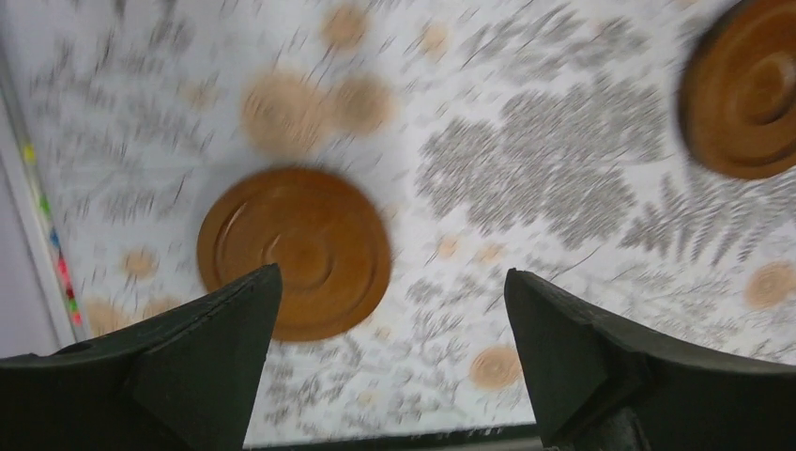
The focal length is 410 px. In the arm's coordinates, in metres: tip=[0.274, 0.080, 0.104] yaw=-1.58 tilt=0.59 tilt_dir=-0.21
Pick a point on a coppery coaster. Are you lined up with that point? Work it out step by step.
Coppery coaster: pixel (294, 220)
Where the gripper would land: (375, 217)
Error right in the image ≈ -0.046 m
Error up in the image ≈ 0.000 m
Image right, in the arm's axes = (cos(yaw), sin(yaw)) = (cos(-1.58), sin(-1.58)) = (-0.009, -1.000)
Image up, in the arm's axes = (-sin(yaw), cos(yaw)) = (1.000, -0.009)
Move = error right × image right + error up × image up = -0.046 × (-0.009, -1.000) + 0.000 × (1.000, -0.009) = (0.000, 0.046) m
Target = tip + move = (0.274, 0.080) + (0.000, 0.046) = (0.274, 0.126) m
Distance to move = √(0.000² + 0.046²) = 0.046 m
Lined up (within 0.02 m)? 0.046 ≥ 0.02, so no
